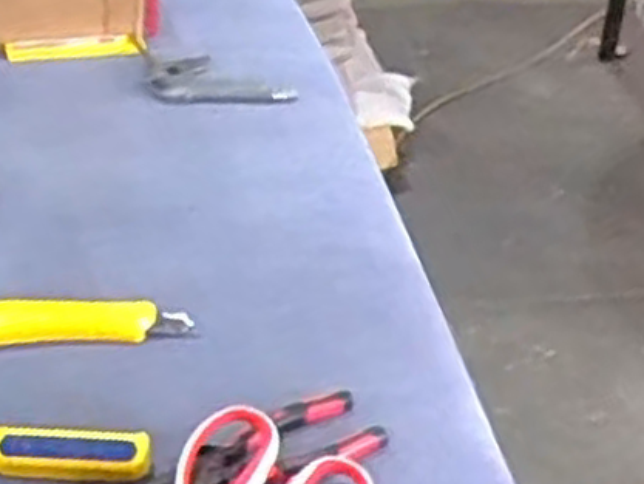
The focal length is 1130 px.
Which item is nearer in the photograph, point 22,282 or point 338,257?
point 22,282

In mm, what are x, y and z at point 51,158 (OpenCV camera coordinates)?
(-232, -72, 963)

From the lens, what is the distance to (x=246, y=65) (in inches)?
43.93

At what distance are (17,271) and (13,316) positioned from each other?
0.185ft

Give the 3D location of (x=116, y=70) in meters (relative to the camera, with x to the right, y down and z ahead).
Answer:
(-0.200, -0.167, 1.091)

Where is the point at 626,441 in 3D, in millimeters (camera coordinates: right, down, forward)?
(468, 306, 1750)

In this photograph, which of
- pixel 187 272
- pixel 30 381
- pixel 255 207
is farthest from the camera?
pixel 255 207

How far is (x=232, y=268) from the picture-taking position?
2.784ft

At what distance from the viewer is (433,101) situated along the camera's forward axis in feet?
8.933

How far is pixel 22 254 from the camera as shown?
0.822 m

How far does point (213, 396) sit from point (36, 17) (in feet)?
1.886

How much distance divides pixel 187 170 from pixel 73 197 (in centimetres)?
10.1

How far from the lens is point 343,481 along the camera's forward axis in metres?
0.655

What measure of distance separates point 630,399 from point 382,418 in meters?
1.243

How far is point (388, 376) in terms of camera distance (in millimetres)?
746

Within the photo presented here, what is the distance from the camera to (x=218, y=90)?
1.066 meters

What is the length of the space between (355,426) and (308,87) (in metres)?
0.476

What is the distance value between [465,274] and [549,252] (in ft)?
0.717

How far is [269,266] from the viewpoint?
85.2 centimetres

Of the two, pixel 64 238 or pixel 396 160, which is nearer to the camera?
pixel 64 238

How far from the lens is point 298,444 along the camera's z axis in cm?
67.9

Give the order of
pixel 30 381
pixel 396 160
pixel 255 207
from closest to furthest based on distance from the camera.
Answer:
pixel 30 381 < pixel 255 207 < pixel 396 160

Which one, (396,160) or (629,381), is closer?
(629,381)
